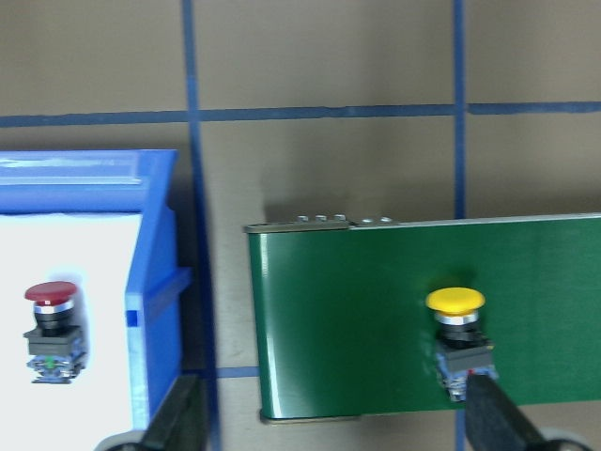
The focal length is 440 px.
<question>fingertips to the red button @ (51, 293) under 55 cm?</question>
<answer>Yes.</answer>
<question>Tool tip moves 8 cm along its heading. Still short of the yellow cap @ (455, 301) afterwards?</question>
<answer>Yes.</answer>
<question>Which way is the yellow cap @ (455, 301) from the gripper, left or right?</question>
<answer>Right.</answer>
